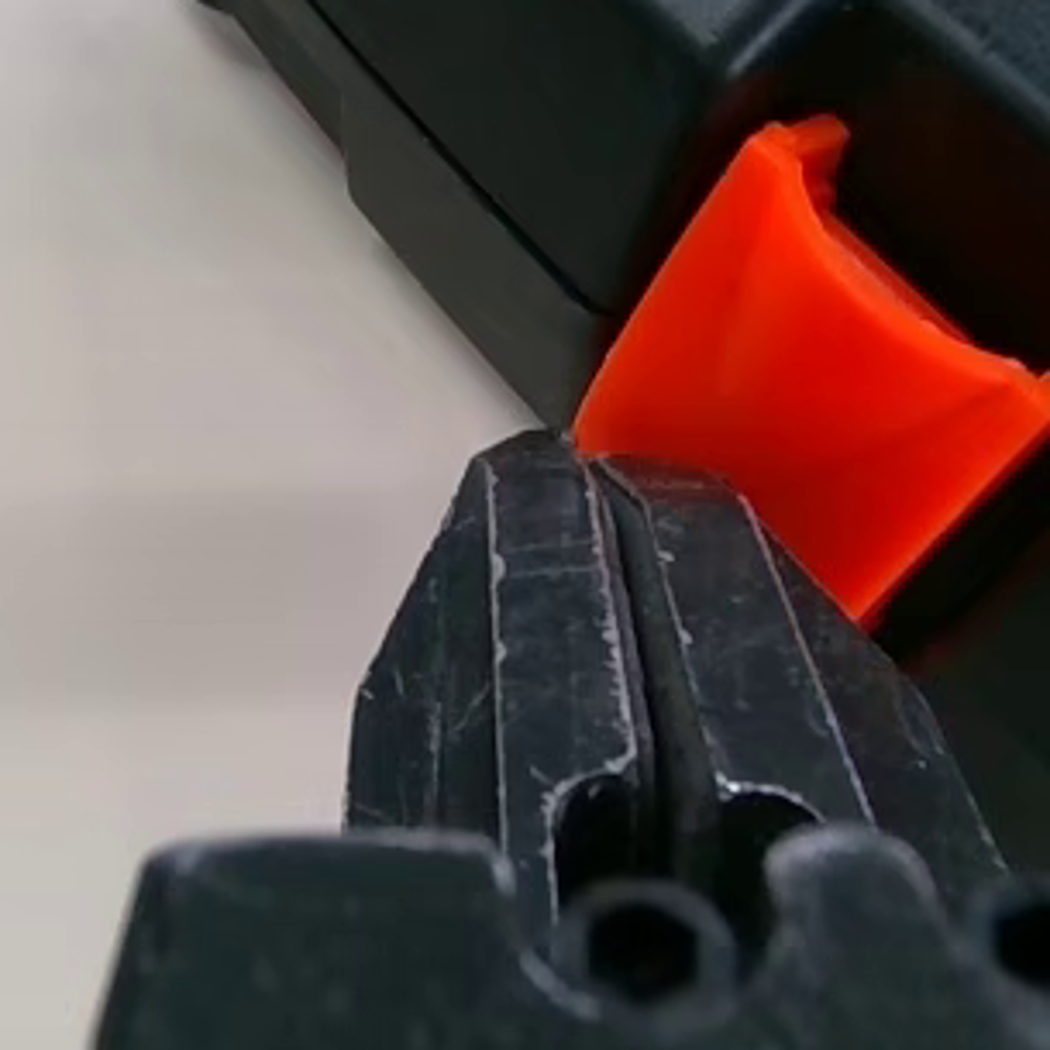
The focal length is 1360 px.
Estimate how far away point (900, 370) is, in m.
0.081
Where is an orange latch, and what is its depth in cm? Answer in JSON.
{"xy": [821, 390], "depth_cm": 8.6}
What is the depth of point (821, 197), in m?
0.093
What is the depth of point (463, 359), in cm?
13.4
